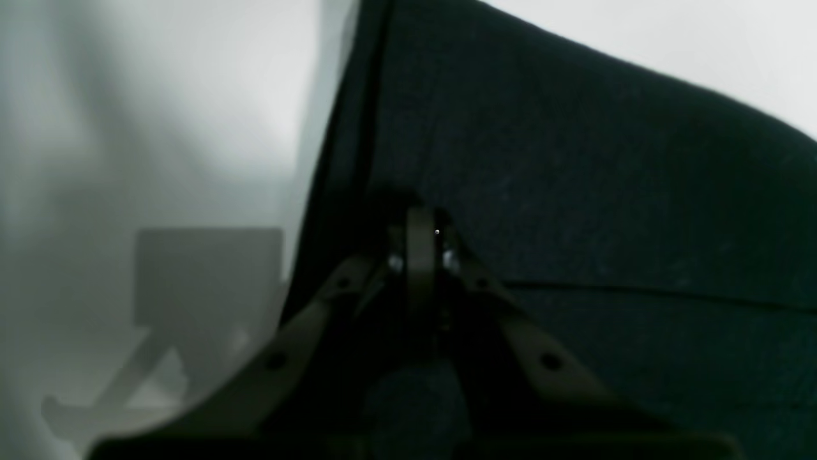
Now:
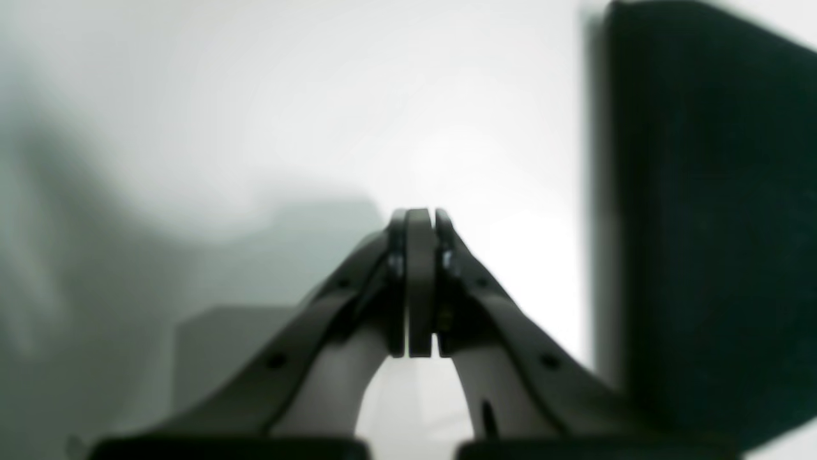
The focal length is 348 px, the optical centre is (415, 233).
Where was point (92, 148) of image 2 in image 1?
[198, 134]
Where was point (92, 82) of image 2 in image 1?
[211, 52]
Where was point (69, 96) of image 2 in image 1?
[180, 62]
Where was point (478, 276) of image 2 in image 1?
on the gripper
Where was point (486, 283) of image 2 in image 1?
on the gripper
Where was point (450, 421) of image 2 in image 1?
out of view
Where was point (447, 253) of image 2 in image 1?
on the gripper
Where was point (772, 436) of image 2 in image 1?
out of view
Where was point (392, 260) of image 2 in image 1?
on the gripper
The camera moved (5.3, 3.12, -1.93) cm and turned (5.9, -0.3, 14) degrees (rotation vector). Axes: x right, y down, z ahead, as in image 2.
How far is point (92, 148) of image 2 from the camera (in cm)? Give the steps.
Match in image 1: (198, 134)
Lens distortion: small
Corrected for the turn = (198, 134) rotated by (-5.9, 0.3, -14) degrees = (191, 225)
Shift in x = 191 − 92 = 99 px
Pixels from centre = 191 − 415 = -224 px
Depth = (focal length × move right − pixels from centre × move ahead) / shift = (348 × 5.3 − (-224) × (-1.93)) / 99 = (1844.4 − 432.32) / 99 = 1412.08 / 99 = 14.3 cm
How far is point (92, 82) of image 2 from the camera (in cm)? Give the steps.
Match in image 1: (211, 52)
Lens distortion: small
Corrected for the turn = (211, 52) rotated by (-5.9, 0.3, -14) degrees = (189, 147)
Shift in x = 189 − 92 = 97 px
Pixels from centre = 189 − 415 = -226 px
Depth = (focal length × move right − pixels from centre × move ahead) / shift = (348 × 5.3 − (-226) × (-1.93)) / 97 = (1844.4 − 436.18) / 97 = 1408.22 / 97 = 14.5 cm
